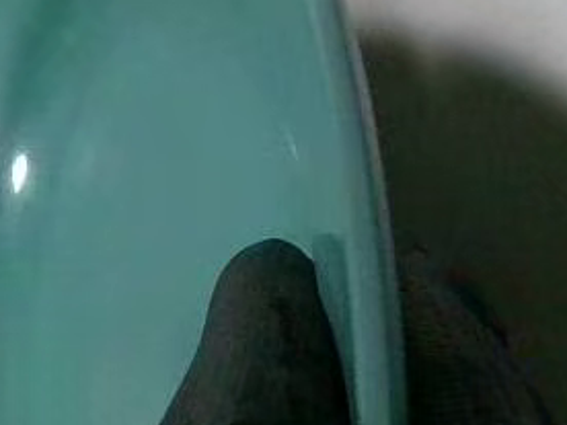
Check: the surface at (239, 208) nearer than 9 cm to camera? Answer yes or no.
Answer:
no
Nearer to camera: the surface at (426, 60), or the surface at (249, 311)?
Answer:
surface at (249, 311)
Give me the direct distance from the surface at (263, 292) to the surface at (239, 208). Give it in cm. No need to be exact.
Answer:
5
